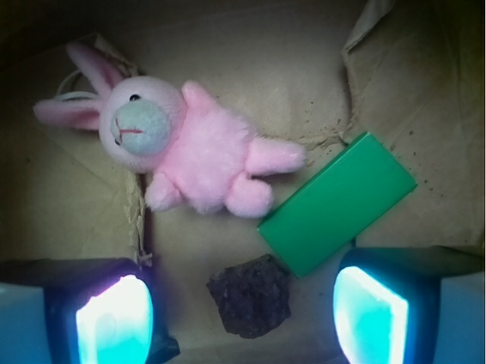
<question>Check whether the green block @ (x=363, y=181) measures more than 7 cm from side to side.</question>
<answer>no</answer>
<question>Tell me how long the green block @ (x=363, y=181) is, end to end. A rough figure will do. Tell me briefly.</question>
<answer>Maybe 6 cm.</answer>
